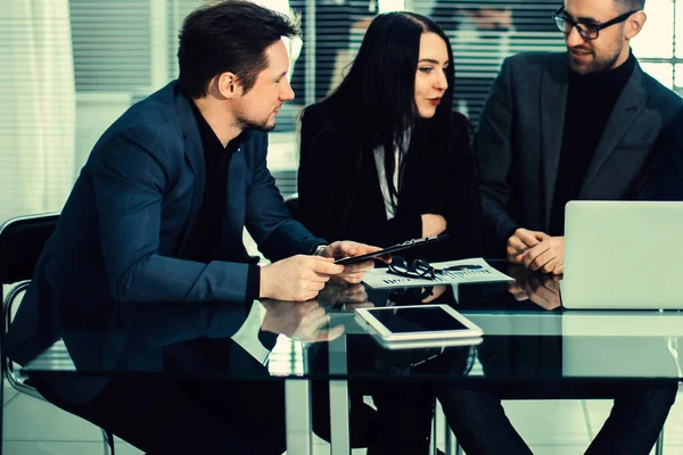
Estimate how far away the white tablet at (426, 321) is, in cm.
373.1
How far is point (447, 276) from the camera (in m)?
4.189
